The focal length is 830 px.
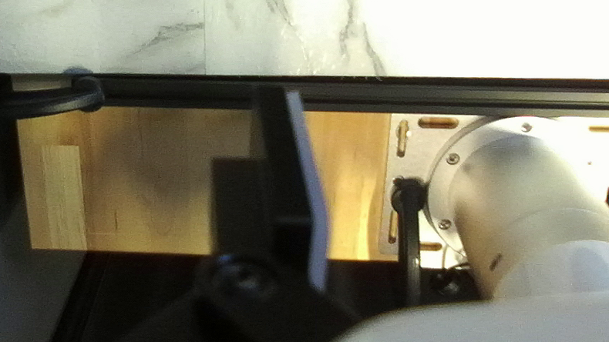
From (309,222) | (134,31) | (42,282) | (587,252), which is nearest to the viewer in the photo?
(309,222)

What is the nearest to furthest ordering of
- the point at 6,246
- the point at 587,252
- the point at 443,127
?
1. the point at 587,252
2. the point at 443,127
3. the point at 6,246

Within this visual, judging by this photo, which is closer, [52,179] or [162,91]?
[162,91]

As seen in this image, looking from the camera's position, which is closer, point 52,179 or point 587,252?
point 587,252

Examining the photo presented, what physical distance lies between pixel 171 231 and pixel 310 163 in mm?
570

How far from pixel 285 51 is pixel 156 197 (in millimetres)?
162

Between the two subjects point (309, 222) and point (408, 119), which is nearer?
point (309, 222)

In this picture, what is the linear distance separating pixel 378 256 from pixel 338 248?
0.033 metres

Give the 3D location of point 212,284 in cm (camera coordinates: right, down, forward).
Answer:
(-1.2, 1.4, 10.6)

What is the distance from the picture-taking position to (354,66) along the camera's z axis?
2.014 feet

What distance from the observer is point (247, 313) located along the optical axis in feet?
0.336

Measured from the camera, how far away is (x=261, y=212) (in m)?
0.126

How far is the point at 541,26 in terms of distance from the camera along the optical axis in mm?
604

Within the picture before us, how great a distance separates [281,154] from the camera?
0.412 feet

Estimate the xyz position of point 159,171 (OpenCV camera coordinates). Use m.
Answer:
(-0.114, 0.000, 0.657)

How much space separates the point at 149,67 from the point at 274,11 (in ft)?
0.328

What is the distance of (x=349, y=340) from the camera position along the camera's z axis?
0.084 meters

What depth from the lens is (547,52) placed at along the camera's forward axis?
613 millimetres

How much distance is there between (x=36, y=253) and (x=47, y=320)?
3.52 inches

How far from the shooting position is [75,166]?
0.654 m

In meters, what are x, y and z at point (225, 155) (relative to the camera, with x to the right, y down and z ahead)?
(-0.061, -0.012, 0.651)

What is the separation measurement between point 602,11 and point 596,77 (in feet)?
0.155

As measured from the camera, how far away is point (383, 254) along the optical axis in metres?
0.690
